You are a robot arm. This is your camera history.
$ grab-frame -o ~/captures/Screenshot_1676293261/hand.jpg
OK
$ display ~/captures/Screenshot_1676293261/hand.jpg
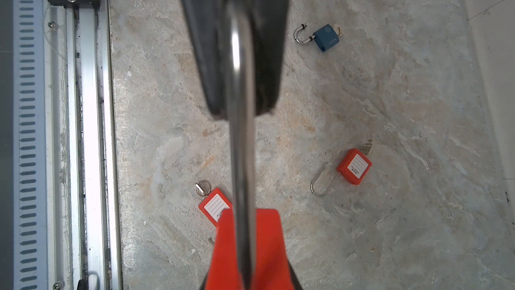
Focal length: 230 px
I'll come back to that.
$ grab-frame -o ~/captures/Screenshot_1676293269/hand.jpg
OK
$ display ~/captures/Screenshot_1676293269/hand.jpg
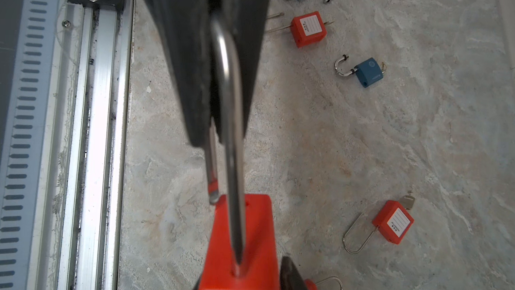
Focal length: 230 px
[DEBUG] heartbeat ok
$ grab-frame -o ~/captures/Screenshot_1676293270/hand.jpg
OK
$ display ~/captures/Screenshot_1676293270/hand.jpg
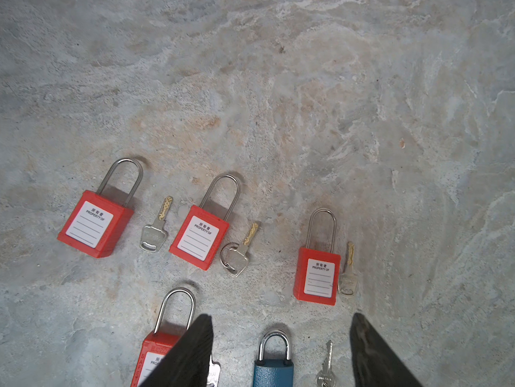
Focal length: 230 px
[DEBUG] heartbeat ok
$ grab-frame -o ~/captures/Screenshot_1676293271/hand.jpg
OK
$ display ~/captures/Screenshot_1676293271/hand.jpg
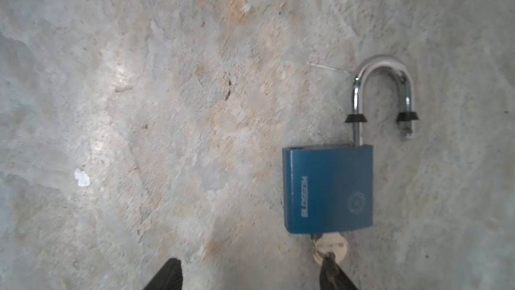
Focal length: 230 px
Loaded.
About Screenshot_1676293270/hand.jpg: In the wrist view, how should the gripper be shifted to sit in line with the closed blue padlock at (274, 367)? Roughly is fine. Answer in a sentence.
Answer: You'd go 1 mm to the right and 142 mm down.
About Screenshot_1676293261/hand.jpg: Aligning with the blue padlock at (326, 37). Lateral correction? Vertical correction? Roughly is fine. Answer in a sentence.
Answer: Move 154 mm to the right and 58 mm up to align with the blue padlock at (326, 37).
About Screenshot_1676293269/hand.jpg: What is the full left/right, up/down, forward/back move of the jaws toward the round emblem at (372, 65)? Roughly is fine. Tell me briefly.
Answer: 217 mm to the right, 22 mm up and 327 mm forward.
